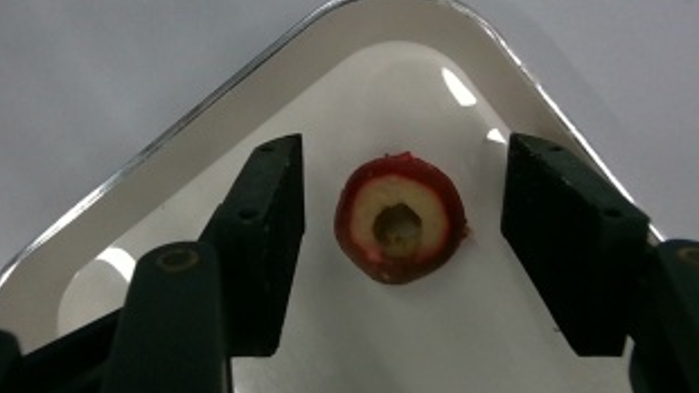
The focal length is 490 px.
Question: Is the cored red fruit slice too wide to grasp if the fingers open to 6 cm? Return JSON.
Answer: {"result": false}

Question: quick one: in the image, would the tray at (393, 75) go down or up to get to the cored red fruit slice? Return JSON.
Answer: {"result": "down"}

